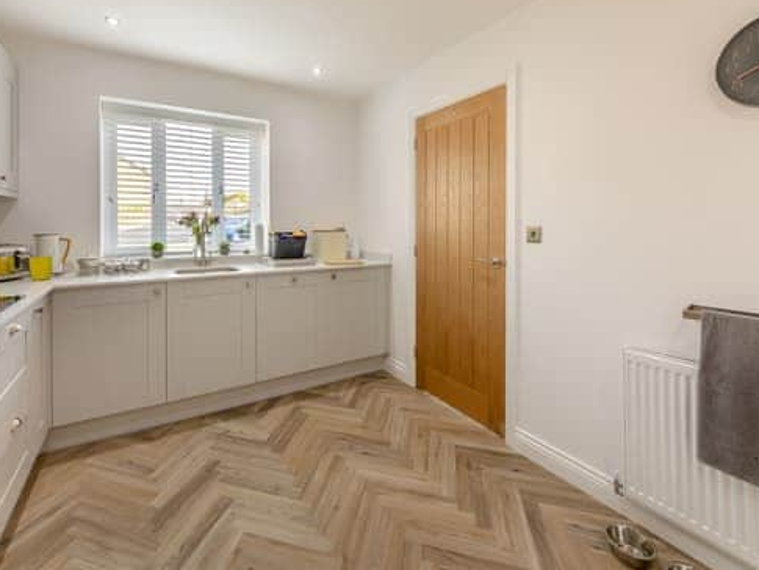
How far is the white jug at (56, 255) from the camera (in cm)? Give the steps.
Endpoints: (55, 232), (55, 274)
Actual size ≈ 26.6 cm
Size in pixels = 274 - 232 = 42 px
Focal length ≈ 380 px
Depth = focal length × actual size / size in pixels = 380 × 26.6 / 42 = 240.7 cm
